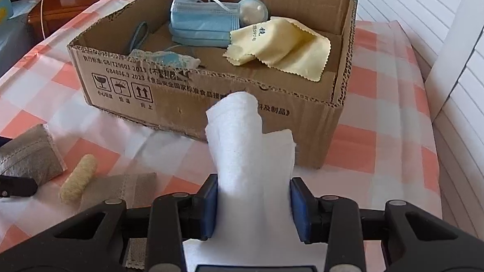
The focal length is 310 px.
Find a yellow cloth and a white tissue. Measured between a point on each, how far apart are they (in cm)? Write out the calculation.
Yellow cloth: at (287, 46), depth ≈ 34.0 cm
White tissue: at (256, 232), depth ≈ 11.5 cm
Offset in the image plane ≈ 12.7 cm
Depth offset = 34.0 - 11.5 = 22.5 cm
Distance = sqrt(offset in the image plane^2 + depth offset^2) = sqrt(12.7^2 + 22.5^2) = 25.8 cm
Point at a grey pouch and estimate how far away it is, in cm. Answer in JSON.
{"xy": [32, 156], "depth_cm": 22.0}
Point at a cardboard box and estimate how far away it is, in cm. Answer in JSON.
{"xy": [146, 92], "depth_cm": 25.4}
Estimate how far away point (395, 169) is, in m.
0.264
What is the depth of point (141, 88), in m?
0.251
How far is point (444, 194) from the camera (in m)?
0.351
